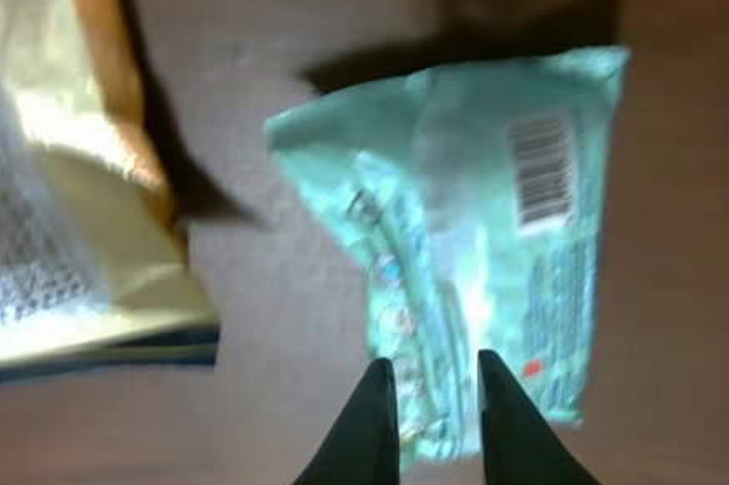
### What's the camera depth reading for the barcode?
11.9 centimetres

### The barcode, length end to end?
2.5 centimetres

